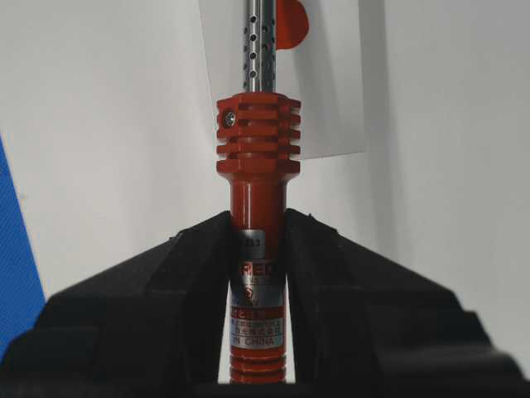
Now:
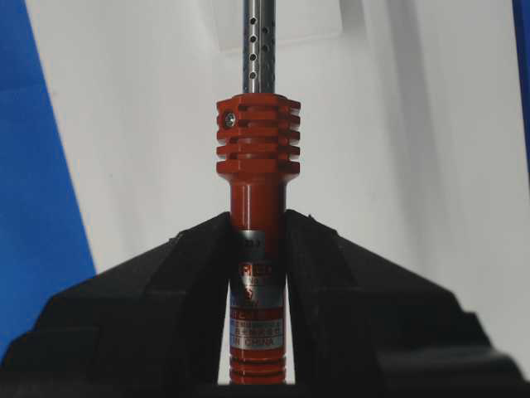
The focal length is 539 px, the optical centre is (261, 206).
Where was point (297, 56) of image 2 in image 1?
[309, 168]
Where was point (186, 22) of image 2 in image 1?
[181, 123]
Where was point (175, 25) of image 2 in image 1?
[168, 126]
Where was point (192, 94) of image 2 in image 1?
[185, 203]
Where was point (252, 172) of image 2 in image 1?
moved
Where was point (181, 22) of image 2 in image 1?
[175, 123]
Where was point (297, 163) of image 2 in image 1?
on the gripper
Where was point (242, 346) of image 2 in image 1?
moved
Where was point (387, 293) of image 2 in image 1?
on the gripper
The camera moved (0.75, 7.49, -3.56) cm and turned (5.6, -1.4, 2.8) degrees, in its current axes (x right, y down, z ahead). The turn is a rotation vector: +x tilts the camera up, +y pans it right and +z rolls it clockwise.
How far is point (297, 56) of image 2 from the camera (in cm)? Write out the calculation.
In image 1: (309, 168)
Lens distortion: small
With the camera's turn undone = (309, 168) rotated by (-5.6, 1.4, -2.8) degrees = (322, 218)
Parallax in y = 218 - 56 = 162 px
Pixels from centre = 218 - 206 = 12 px
Depth = (focal length × move down - pixels from centre × move ahead) / parallax = (539 × 7.49 - 12 × (-3.56)) / 162 = (4037.11 - (-42.72)) / 162 = 4079.83 / 162 = 25.2 cm
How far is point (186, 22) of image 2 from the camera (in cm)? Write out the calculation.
In image 1: (181, 123)
Lens distortion: small
With the camera's turn undone = (181, 123) rotated by (-5.6, 1.4, -2.8) degrees = (193, 180)
Parallax in y = 180 - 22 = 158 px
Pixels from centre = 180 - 206 = -26 px
Depth = (focal length × move down - pixels from centre × move ahead) / parallax = (539 × 7.49 - (-26) × (-3.56)) / 158 = (4037.11 - 92.56) / 158 = 3944.55 / 158 = 25.0 cm
